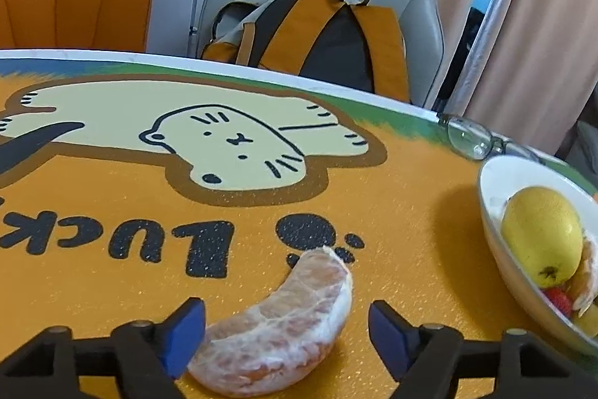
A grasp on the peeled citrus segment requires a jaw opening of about 4 centimeters.
